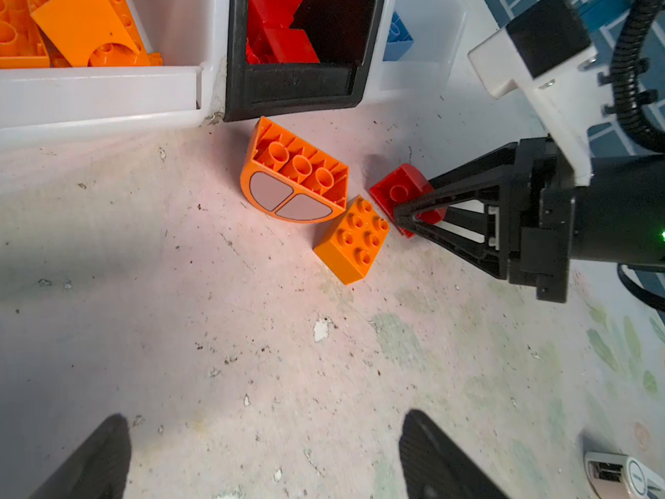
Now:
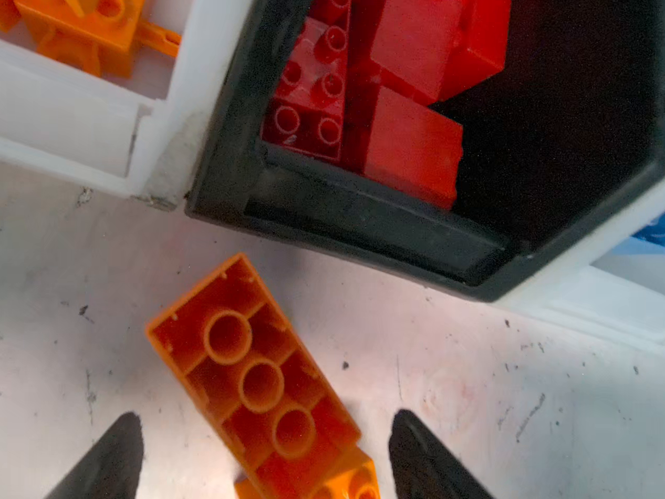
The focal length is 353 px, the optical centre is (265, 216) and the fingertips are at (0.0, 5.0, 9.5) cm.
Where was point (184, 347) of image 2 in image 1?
[268, 162]
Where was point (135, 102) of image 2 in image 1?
[193, 69]
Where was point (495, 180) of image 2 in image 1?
[330, 45]
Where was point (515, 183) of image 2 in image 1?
[337, 41]
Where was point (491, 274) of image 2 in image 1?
[353, 85]
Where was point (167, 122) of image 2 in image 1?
[213, 67]
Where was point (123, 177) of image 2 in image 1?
[199, 109]
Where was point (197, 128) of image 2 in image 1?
[224, 64]
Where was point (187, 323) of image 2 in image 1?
[262, 152]
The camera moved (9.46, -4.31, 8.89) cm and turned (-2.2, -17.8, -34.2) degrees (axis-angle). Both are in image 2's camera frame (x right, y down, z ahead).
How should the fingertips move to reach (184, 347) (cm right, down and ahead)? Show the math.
In image 1: (268, 162)
Lens distortion: small
With the camera's turn undone = (268, 162) rotated by (2.2, 17.8, 34.2) degrees = (412, 190)
Parallax in x = 412 - 184 = 228 px
Pixels from centre = 412 - 265 = 147 px
Depth = (focal length * move right - pixels from centre * move ahead) / parallax = (353 * 9.46 - 147 * 8.89) / 228 = (3339.38 - 1306.83) / 228 = 2032.55 / 228 = 8.9 cm
Right of the camera: about -2.0 cm
Down from the camera: about 3.1 cm
Offset = (right, down, depth) - fingertips = (-2.0, 3.1, 8.9) - (0.0, 5.0, 9.5) = (-2.0, -1.9, -0.6) cm
Between the fingers? no
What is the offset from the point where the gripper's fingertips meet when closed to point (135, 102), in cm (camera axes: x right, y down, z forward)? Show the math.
In image 1: (193, 69)
Lens distortion: small
With the camera's turn undone = (193, 69) rotated by (2.2, 17.8, 34.2) degrees = (400, 67)
Parallax in x = 400 - 135 = 265 px
Pixels from centre = 400 - 265 = 135 px
Depth = (focal length * move right - pixels from centre * move ahead) / parallax = (353 * 9.46 - 135 * 8.89) / 265 = (3339.38 - 1200.15) / 265 = 2139.23 / 265 = 8.1 cm
Right of the camera: about -3.0 cm
Down from the camera: about -2.4 cm
Offset = (right, down, depth) - fingertips = (-3.0, -2.4, 8.1) - (0.0, 5.0, 9.5) = (-3.0, -7.4, -1.4) cm
Between the fingers? no
